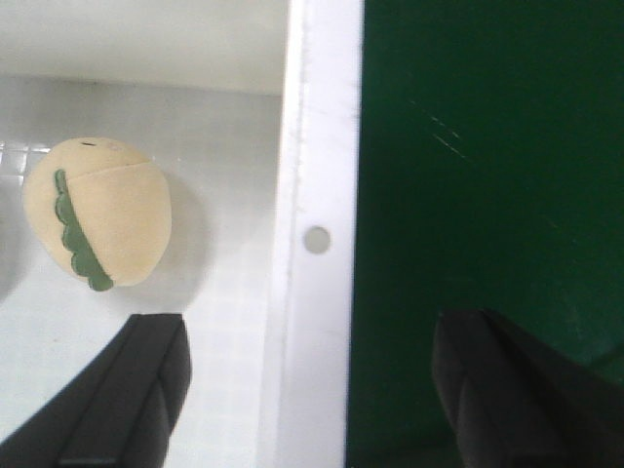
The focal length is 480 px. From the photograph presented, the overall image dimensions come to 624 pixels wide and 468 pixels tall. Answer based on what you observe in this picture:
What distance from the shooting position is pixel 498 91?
0.342 m

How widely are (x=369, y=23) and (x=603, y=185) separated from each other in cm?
19.8

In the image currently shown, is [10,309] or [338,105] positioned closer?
[338,105]

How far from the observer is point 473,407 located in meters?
0.092

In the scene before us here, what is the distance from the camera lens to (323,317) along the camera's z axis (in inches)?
4.07

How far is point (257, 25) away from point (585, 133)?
240mm

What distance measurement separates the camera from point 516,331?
104 mm

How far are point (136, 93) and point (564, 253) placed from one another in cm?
31.4

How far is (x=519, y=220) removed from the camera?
33.1 cm

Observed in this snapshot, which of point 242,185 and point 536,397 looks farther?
point 242,185

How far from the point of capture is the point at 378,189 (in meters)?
0.331

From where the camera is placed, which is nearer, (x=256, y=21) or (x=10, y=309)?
(x=256, y=21)

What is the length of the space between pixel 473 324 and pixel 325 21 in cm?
7.5

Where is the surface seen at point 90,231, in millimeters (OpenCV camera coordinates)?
(-120, 7, 262)

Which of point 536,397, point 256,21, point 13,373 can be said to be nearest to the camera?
point 536,397

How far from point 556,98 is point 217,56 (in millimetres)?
235

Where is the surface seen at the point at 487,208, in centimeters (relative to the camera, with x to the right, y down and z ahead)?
(12.0, -0.7, 33.1)

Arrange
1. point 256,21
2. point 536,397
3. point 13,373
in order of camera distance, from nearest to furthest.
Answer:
1. point 536,397
2. point 256,21
3. point 13,373

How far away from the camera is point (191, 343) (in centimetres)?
31.7

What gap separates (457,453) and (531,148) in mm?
208

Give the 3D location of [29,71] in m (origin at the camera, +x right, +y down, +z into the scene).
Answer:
(-0.189, -0.098, 0.325)

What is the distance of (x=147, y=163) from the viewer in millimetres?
292

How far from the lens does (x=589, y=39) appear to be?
13.80 inches
